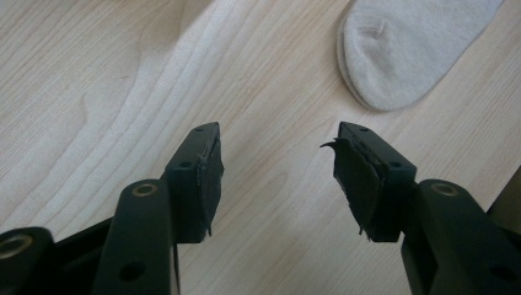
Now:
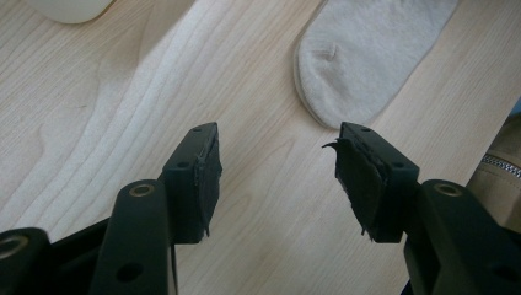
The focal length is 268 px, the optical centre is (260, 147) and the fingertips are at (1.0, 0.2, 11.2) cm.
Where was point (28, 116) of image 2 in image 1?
[73, 84]
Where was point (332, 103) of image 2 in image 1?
[375, 83]
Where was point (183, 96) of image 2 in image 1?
[223, 70]
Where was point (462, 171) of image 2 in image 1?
[510, 161]
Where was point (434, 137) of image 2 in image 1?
[480, 123]
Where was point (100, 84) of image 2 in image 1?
[141, 55]
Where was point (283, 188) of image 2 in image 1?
[320, 168]
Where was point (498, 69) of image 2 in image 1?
out of view
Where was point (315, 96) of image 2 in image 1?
[359, 74]
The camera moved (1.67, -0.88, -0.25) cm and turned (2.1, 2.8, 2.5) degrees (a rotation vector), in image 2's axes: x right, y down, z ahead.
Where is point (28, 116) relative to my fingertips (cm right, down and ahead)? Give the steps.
In image 1: (73, 84)
Lens distortion: small
Without the rotation = (73, 84) rotated by (-2.1, -2.8, -2.5) degrees = (52, 101)
Disparity in x = 52 − 28 = 24 px
Pixels from centre = 52 − 260 = -208 px
Depth = (focal length × move right − pixels from centre × move ahead) ÷ disparity = (268 × 1.67 − (-208) × (-0.25)) ÷ 24 = (447.56 − 52) ÷ 24 = 395.56 ÷ 24 = 16.5 cm
Right of the camera ≈ -14.5 cm
Down from the camera ≈ -2.0 cm
Offset = (right, down, depth) − fingertips = (-14.5, -2.0, 16.5) − (1.0, 0.2, 11.2) = (-15.5, -2.2, 5.3) cm
Between the fingers? no
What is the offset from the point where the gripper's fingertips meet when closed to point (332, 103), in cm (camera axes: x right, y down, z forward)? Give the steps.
In image 1: (375, 83)
Lens distortion: small
Without the rotation = (375, 83) rotated by (-2.1, -2.8, -2.5) degrees = (356, 90)
Disparity in x = 356 − 332 = 24 px
Pixels from centre = 356 − 260 = 96 px
Depth = (focal length × move right − pixels from centre × move ahead) ÷ disparity = (268 × 1.67 − 96 × (-0.25)) ÷ 24 = (447.56 − (-24)) ÷ 24 = 471.56 ÷ 24 = 19.6 cm
Right of the camera = (x − centre x) × depth ÷ focal length = (332 − 260) × 19.6 ÷ 268 = 5.3 cm
Down from the camera = (y − centre y) × depth ÷ focal length = (103 − 147) × 19.6 ÷ 268 = -3.2 cm
Offset = (right, down, depth) − fingertips = (5.3, -3.2, 19.6) − (1.0, 0.2, 11.2) = (4.3, -3.4, 8.4) cm
Between the fingers? no
